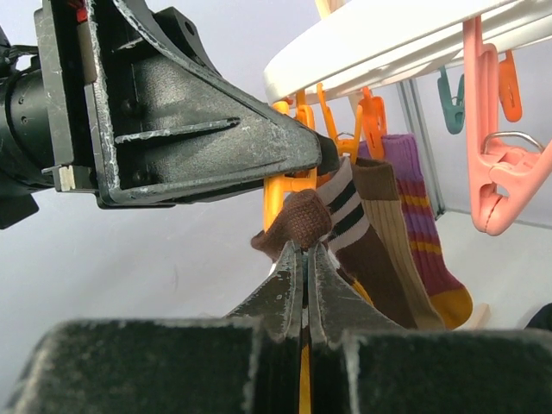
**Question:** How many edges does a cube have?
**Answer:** A cube has 12 edges.

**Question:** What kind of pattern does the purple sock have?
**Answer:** Horizontal stripes

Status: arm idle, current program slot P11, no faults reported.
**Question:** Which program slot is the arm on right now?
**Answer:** The arm is on program slot P11.

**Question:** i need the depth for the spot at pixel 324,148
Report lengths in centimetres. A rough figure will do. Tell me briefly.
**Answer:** The spot at pixel 324,148 is at a depth of 16 cm.

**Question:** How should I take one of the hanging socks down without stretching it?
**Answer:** Squeeze the clip open first

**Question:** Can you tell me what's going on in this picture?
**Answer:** A black robotic gripper is reaching toward socks that hang from colourful clips on a white drying rack.

